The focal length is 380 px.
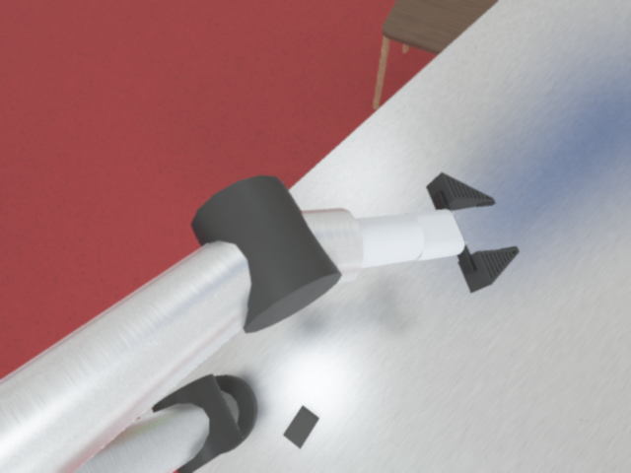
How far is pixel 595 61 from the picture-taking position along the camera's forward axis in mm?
781

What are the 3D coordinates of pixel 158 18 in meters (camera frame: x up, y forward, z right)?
(1.223, 2.104, -0.881)

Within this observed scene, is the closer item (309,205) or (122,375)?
(122,375)

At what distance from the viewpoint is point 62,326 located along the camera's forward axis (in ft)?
5.20

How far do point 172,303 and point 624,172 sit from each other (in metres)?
0.83

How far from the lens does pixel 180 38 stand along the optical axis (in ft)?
6.72

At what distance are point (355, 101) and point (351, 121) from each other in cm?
11.6

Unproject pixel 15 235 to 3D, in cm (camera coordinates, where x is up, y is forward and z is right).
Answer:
(0.7, 172.9, -138.2)

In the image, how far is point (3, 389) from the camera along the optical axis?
191 millimetres

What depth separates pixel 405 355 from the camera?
0.62 m

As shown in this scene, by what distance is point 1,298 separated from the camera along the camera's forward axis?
1638 millimetres

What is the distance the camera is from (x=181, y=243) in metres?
1.68

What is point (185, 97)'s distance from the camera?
1926mm

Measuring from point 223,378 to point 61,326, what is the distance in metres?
1.37

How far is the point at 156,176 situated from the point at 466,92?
1476 millimetres

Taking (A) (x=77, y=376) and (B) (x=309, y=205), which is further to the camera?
(B) (x=309, y=205)

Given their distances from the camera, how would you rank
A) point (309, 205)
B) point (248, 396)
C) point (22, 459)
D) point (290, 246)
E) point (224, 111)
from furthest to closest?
point (224, 111) > point (309, 205) > point (248, 396) > point (290, 246) > point (22, 459)

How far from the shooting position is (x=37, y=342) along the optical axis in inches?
61.83

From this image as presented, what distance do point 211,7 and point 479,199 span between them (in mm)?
2248

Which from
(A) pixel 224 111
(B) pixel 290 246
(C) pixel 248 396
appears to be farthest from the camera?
(A) pixel 224 111

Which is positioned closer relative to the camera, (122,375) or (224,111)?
(122,375)

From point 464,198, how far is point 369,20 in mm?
1995

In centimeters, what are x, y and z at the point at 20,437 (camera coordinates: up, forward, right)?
(-9.6, 17.9, -14.1)
